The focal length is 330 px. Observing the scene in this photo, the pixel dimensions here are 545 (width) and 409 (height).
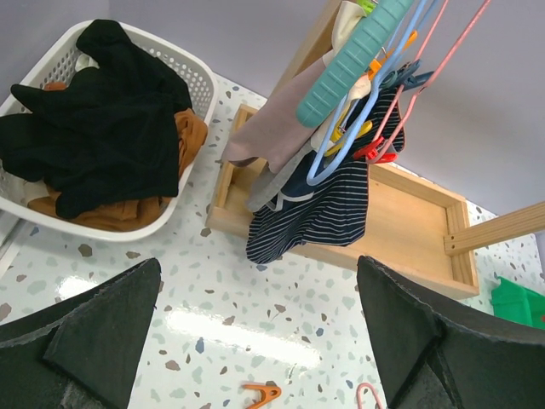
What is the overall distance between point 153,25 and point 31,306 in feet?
1.717

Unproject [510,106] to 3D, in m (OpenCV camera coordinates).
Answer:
(0.442, -0.192, 0.623)

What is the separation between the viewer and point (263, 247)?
47.5 cm

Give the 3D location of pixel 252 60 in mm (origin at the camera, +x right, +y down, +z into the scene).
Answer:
(-51, -292, 660)

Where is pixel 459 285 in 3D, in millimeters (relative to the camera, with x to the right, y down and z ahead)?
(366, 157, 663)

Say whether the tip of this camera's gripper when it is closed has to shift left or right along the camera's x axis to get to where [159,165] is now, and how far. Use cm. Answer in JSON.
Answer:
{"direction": "left", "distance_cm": 13.9}

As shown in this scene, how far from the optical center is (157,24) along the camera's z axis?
0.625 metres

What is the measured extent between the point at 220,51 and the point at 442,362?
691 mm

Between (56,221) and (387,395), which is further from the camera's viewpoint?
(56,221)

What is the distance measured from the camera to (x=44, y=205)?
0.409 m

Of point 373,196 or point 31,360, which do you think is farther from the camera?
point 373,196

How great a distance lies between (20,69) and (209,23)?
0.317 m

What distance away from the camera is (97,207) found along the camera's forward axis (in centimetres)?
39.9

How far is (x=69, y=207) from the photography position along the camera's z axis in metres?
0.384

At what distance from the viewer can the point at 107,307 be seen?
0.323 feet

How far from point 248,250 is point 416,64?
1.063 ft

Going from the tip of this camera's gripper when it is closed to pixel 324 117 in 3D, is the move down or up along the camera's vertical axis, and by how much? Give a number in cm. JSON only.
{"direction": "up", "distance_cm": 7.0}

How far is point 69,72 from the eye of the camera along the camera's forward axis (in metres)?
0.502

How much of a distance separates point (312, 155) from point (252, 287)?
30.0 cm

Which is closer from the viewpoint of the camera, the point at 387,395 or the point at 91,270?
the point at 387,395

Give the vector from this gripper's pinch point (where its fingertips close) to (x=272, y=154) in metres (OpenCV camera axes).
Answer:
(0.003, -0.077, 0.185)

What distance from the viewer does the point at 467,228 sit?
71.9 cm

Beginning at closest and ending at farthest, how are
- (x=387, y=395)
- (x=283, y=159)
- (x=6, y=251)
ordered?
(x=387, y=395) < (x=283, y=159) < (x=6, y=251)

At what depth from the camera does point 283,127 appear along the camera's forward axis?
0.313 metres

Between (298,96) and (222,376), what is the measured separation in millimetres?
395

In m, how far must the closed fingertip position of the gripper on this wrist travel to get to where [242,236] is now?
0.420

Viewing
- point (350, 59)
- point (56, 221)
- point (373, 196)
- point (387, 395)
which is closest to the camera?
point (387, 395)
